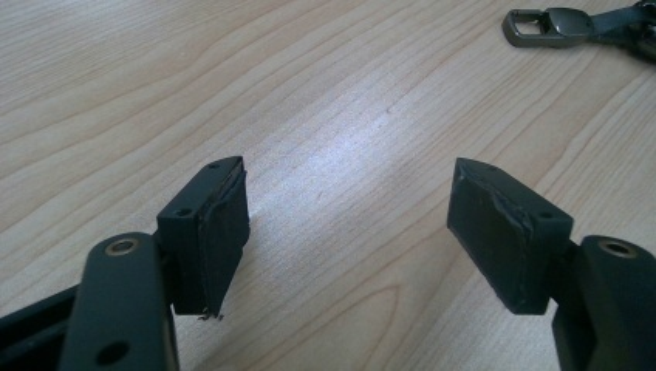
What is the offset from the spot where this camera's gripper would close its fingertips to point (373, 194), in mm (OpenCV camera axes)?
(12, 8, 19)

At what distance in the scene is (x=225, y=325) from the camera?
0.103 m

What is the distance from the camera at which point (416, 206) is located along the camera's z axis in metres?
0.127

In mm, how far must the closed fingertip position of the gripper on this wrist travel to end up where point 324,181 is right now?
20

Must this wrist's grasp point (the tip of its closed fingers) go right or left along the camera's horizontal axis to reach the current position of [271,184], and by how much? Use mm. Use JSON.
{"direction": "left", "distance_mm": 26}

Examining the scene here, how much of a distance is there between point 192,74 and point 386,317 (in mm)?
121

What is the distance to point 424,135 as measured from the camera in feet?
0.462

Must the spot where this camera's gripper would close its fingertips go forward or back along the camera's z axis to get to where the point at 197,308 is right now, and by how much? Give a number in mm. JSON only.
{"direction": "back", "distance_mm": 35}

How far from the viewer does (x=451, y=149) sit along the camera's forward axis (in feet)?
0.457

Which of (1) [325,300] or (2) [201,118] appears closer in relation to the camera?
(1) [325,300]

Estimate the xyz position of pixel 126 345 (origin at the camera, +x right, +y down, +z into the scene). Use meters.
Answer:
(-0.029, 0.023, 0.048)

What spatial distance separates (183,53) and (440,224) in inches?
5.04

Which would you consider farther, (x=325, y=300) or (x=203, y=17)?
(x=203, y=17)

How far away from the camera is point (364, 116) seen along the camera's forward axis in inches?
5.56

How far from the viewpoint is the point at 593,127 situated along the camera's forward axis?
15.3 centimetres

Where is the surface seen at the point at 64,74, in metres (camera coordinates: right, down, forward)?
(-0.106, -0.044, 0.133)

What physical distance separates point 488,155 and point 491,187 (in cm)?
6.4

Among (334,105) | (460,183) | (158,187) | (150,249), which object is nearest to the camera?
(150,249)

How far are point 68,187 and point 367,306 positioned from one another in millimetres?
110

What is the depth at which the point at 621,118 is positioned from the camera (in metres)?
0.157

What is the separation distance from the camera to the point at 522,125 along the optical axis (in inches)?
5.86

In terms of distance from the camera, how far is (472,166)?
9.5cm

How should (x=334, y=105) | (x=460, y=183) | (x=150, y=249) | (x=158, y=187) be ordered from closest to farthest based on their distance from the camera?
(x=150, y=249) < (x=460, y=183) < (x=158, y=187) < (x=334, y=105)

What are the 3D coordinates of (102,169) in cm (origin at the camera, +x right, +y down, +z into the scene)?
(-8.1, -0.6, 11.9)

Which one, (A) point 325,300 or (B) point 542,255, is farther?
(A) point 325,300

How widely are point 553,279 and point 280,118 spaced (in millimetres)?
105

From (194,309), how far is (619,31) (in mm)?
229
